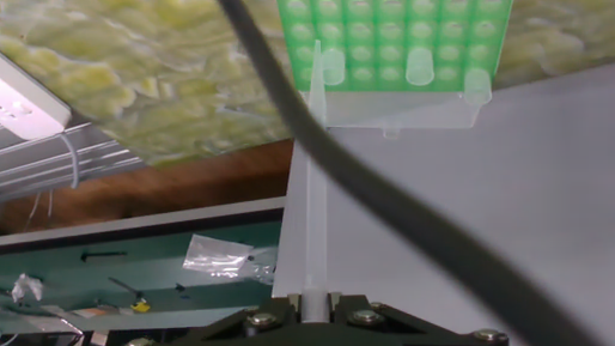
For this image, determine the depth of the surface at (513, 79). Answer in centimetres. The surface at (513, 79) sits about 50.7 centimetres away.
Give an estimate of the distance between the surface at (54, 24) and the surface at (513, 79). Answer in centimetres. 43.4 centimetres or so.
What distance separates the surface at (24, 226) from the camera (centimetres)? It's 239.0 centimetres away.
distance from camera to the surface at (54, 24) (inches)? I'd estimate 20.0 inches.
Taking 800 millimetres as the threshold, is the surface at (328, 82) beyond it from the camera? nope
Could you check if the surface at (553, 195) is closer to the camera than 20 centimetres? nope
